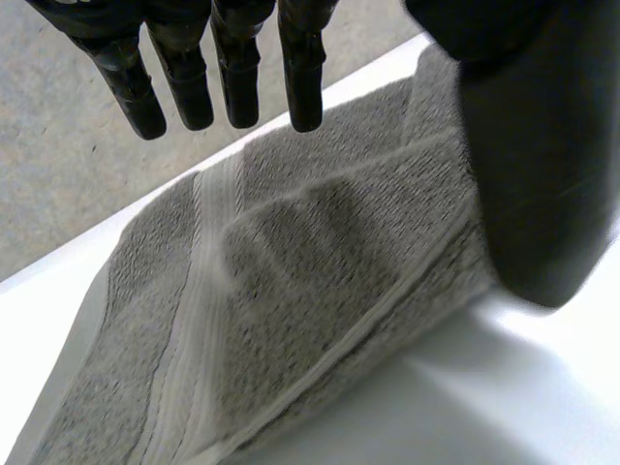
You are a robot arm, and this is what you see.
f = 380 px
What distance separates the spot at (175,137) from the camera? Reply in plain English.
Answer:
Somewhere near 24.6 in.
Tell me which of the spot at (0,196) and the spot at (480,449) is more distant from the lens. Reply in plain English.
Answer:
It would be the spot at (0,196).
Can you tell how far the spot at (116,197) is from the camera? Reply in plain English.
Answer:
About 23.8 in from the camera.
Checking: how far is the spot at (384,34) from my camera right now? Reply in plain English.
Answer:
About 30.0 in from the camera.
How far off is the spot at (503,387) from whoever took this picture? Reply in plain English.
Answer:
Its depth is about 7.7 in.
what is distance of the spot at (76,153) to the camera
Reply in plain English.
Answer:
22.3 in, roughly.
How far do you reckon the spot at (76,153) is from the spot at (116,197)? Reply in plain English.
Answer:
Estimated: 3.3 in.
How far do you reckon the spot at (0,196) is from the spot at (503,387)? Reply in plain English.
Answer:
It comes to 25.8 in.
